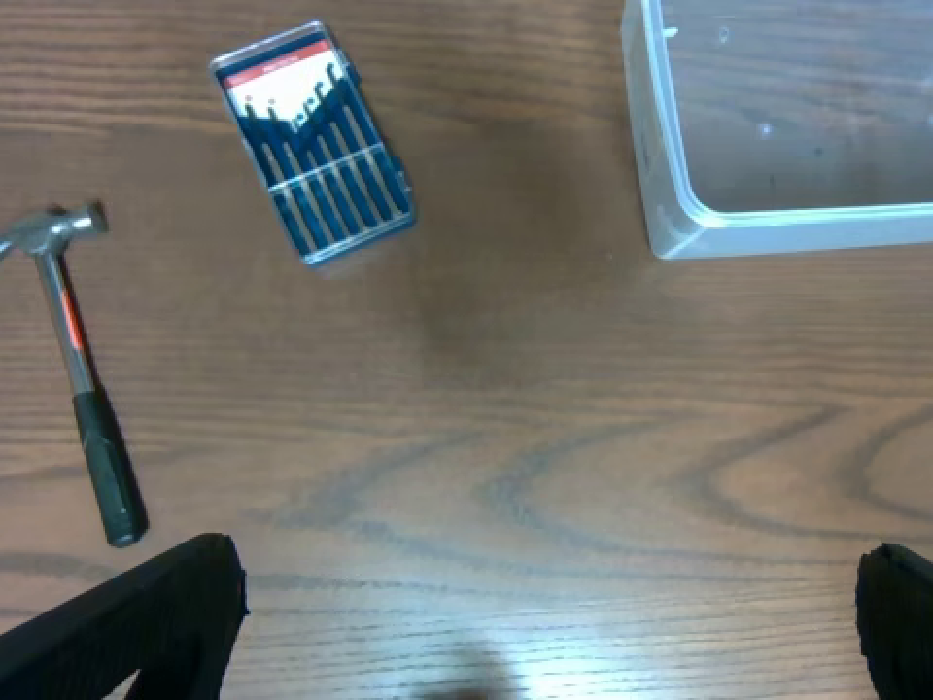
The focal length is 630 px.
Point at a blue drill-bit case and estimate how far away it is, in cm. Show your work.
Pixel: (329, 168)
Edge pixels: (256, 169), (370, 114)
Size in the image = √((370 - 256)² + (169 - 114)²) = 127 px
True size ≈ 7.2 cm
Depth = focal length × true size / size in the image = 630 × 7.2 / 127 = 35.7 cm
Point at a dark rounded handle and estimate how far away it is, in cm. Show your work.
Pixel: (123, 512)
Edge pixels: (88, 394), (131, 543)
Size in the image = √((131 - 88)² + (543 - 394)²) = 155 px
True size ≈ 8.1 cm
Depth = focal length × true size / size in the image = 630 × 8.1 / 155 = 32.9 cm
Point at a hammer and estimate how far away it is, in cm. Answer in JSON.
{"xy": [39, 234], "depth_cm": 33.8}
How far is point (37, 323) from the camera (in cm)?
33.6
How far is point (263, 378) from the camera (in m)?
0.34
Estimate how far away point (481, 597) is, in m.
0.34
